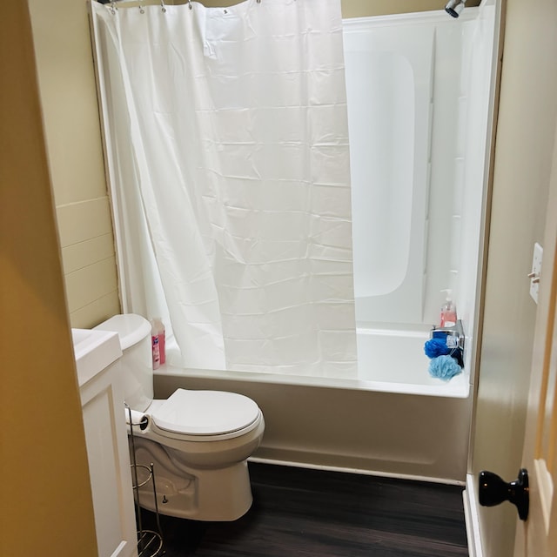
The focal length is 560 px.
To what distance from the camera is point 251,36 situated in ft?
7.29

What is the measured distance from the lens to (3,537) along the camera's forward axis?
72cm

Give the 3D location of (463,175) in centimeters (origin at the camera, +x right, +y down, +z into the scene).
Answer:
(92, -51, 276)

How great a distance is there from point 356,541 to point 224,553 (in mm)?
486

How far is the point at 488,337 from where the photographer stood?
5.86ft

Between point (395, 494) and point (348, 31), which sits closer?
point (395, 494)

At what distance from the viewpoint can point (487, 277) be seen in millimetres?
1915

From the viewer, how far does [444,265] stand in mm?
2934

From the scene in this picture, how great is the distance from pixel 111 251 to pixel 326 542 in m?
1.54

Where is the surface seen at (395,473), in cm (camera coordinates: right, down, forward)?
(51, 86, 243)

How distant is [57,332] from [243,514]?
1664mm

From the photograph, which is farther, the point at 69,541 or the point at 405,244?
the point at 405,244

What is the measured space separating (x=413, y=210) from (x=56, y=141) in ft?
5.73

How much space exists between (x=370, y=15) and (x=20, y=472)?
2575 mm

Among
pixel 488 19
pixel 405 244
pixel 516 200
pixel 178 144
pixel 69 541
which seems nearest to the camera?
pixel 69 541

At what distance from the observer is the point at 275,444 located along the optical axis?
254 centimetres

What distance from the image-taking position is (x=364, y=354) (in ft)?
10.1

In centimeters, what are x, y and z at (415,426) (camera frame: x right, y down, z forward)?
(58, 62, 235)

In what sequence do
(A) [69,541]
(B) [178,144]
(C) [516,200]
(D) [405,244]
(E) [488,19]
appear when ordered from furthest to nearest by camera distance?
(D) [405,244] > (B) [178,144] > (E) [488,19] > (C) [516,200] > (A) [69,541]

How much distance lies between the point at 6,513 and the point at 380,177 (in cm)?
251

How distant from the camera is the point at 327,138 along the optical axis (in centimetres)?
221

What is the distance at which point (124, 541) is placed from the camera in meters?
1.85

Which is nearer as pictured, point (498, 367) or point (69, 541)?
point (69, 541)
